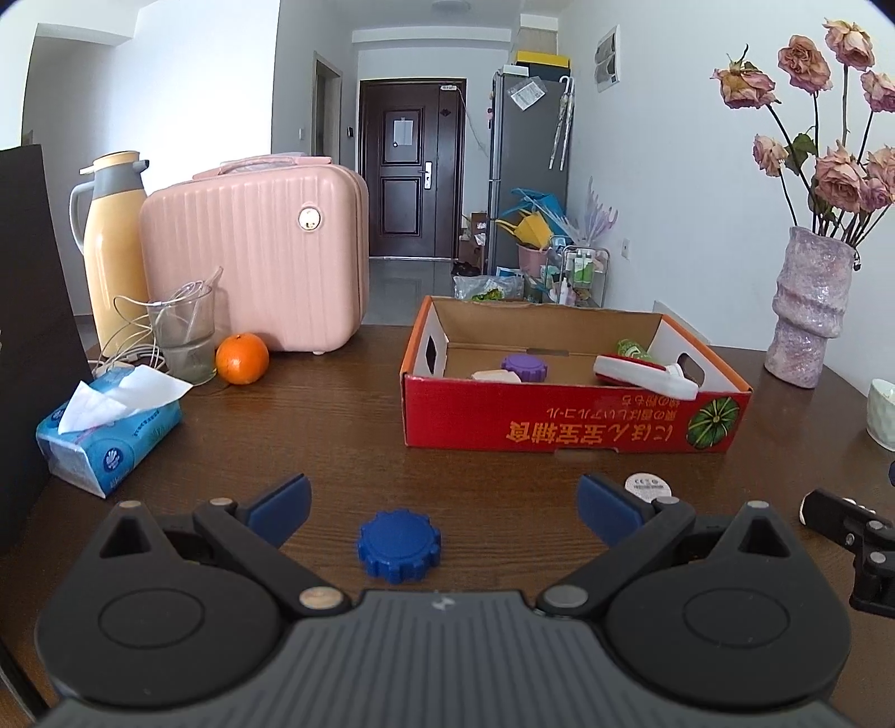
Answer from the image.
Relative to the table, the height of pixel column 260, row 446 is 0.0 cm.
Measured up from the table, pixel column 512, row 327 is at 3.8 cm.
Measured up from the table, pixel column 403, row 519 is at 1.6 cm.
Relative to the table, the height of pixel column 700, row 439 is 1.9 cm.
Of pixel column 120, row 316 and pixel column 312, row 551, pixel column 120, row 316 is higher.
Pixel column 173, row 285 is 11.0 cm above the table.
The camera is 21.8 cm above the table.
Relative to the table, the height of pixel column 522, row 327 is 3.9 cm.
